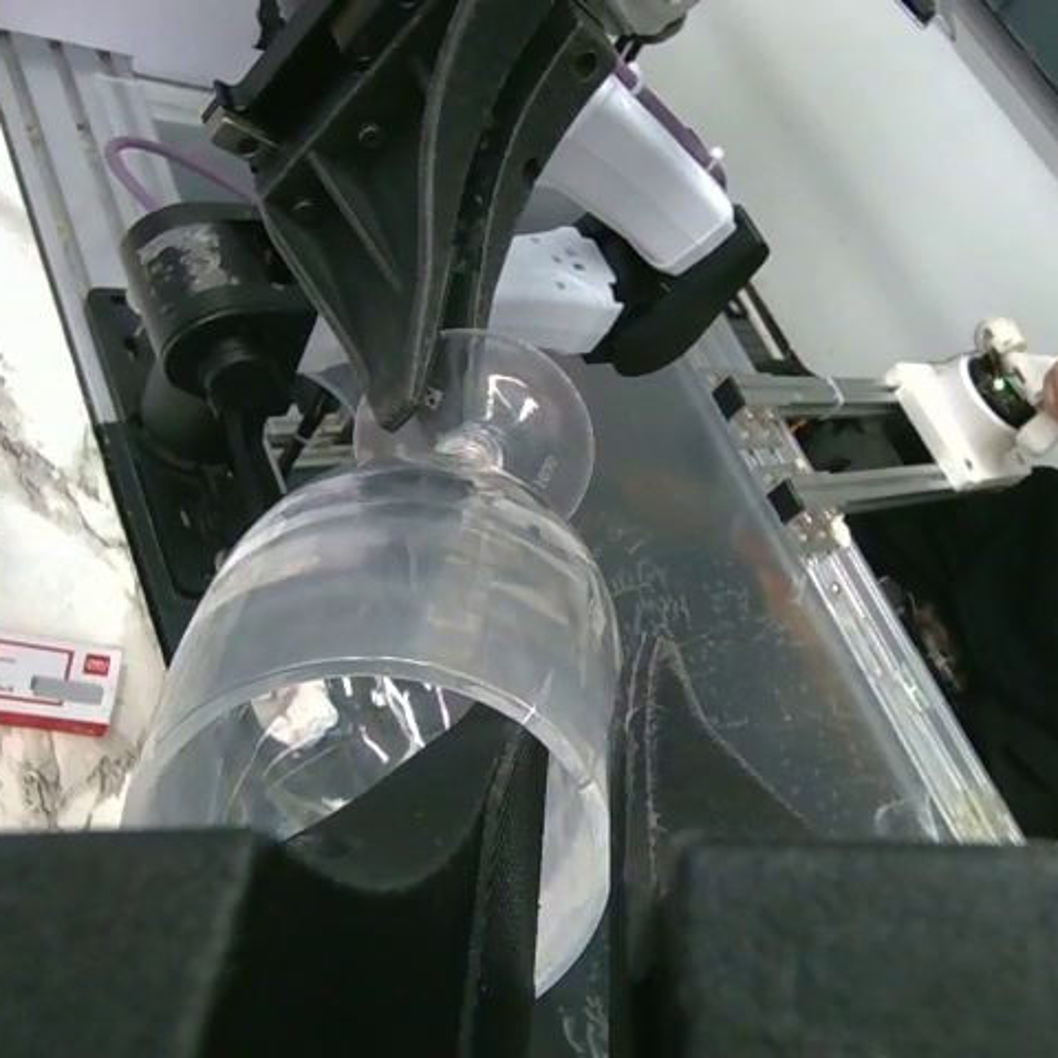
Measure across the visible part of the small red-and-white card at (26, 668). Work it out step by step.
Real size: about 4.0 cm
Edge pixels: (18, 724), (31, 635)
Size in pixels = sqrt((31 - 18)^2 + (724 - 635)^2) = 90 px
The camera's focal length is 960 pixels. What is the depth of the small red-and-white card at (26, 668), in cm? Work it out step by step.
Depth = focal length * real size / size in pixels = 960 * 4.0 / 90 = 42.7 cm
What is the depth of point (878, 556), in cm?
117.4
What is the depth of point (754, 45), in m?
2.487
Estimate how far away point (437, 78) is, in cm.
24.0
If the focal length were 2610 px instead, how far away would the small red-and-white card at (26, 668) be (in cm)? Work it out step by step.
Depth = focal length * real size / size in pixels = 2610 * 4.0 / 90 = 116.0 cm
